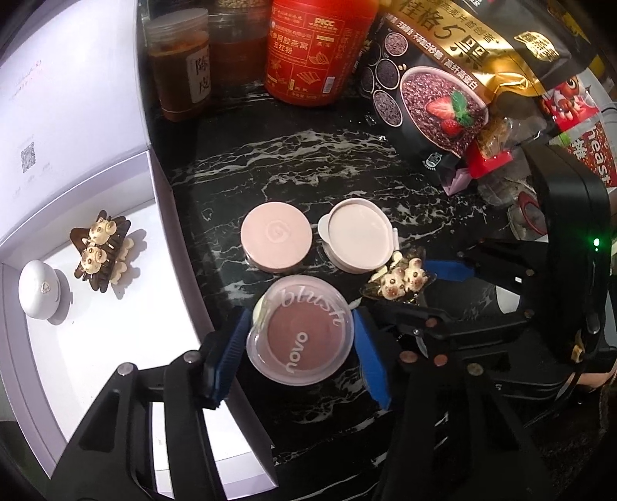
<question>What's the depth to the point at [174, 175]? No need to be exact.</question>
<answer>About 19 cm</answer>
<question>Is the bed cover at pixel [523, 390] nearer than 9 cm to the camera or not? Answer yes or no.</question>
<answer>I can't find the bed cover in this picture.</answer>
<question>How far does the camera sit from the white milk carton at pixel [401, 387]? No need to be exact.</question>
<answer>I can't see the white milk carton here.</answer>
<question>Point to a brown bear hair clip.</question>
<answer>[102, 251]</answer>
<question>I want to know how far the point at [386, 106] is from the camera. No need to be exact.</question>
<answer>About 22 cm</answer>
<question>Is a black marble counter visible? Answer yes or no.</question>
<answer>Yes</answer>
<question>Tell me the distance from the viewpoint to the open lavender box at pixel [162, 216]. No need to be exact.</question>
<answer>About 12 cm</answer>
